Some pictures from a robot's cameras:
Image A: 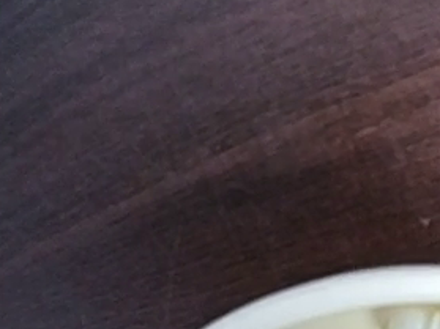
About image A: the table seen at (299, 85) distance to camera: 12 centimetres
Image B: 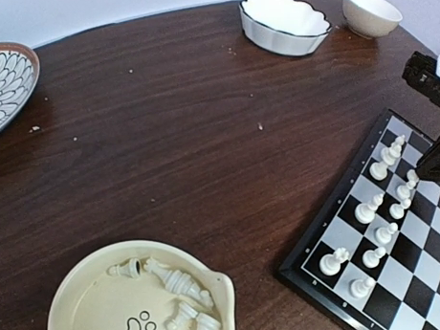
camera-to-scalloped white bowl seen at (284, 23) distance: 49 centimetres
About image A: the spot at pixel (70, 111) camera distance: 13 centimetres
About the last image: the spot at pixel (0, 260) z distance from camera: 23 centimetres
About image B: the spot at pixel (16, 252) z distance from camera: 24 centimetres
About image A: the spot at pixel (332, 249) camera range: 11 centimetres
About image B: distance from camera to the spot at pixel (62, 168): 29 centimetres
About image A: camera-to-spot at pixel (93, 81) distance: 13 centimetres
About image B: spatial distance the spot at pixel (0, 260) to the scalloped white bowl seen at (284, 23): 51 centimetres
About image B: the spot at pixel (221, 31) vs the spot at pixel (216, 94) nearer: The spot at pixel (216, 94)
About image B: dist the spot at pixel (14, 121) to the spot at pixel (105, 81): 12 centimetres
